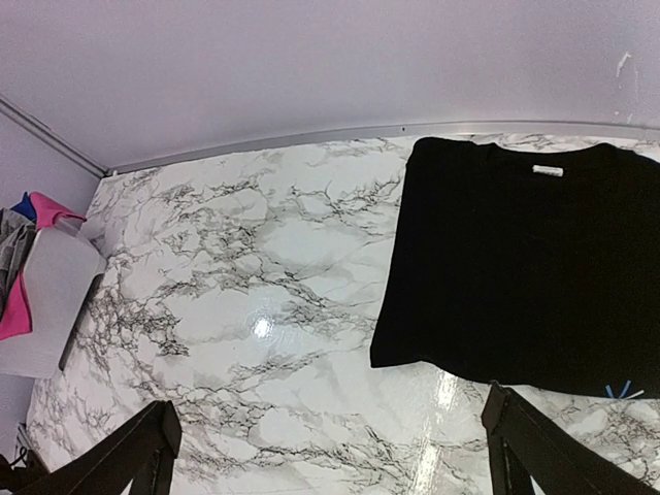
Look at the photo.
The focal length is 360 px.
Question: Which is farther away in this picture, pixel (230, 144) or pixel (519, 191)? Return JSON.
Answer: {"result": "pixel (230, 144)"}

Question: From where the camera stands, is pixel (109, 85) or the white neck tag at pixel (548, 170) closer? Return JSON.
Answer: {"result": "white neck tag at pixel (548, 170)"}

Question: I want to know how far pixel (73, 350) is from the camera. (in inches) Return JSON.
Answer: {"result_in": 22.8}

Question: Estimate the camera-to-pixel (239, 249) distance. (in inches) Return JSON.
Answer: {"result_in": 18.4}

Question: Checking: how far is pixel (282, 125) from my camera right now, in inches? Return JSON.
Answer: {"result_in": 20.1}

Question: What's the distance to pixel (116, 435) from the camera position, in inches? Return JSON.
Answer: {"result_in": 2.7}

